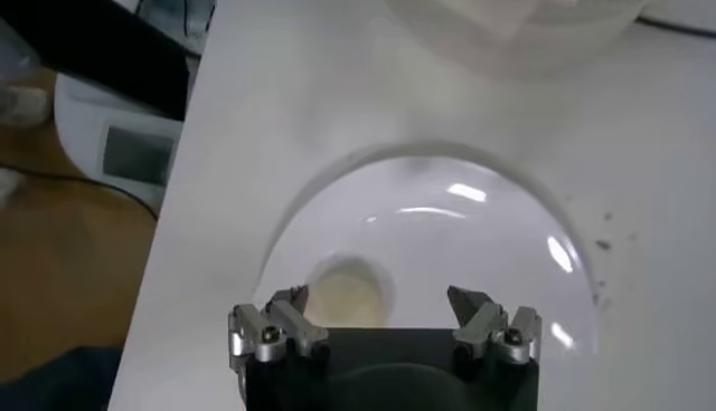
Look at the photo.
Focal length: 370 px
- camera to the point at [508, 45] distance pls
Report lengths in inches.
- 15.3 in
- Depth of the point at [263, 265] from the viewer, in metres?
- 0.368 m
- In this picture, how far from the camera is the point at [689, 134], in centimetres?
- 38.1 cm
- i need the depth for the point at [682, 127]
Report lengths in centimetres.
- 38.2 cm
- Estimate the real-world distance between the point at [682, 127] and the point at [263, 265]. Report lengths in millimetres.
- 453 mm
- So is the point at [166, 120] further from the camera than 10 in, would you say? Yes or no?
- Yes
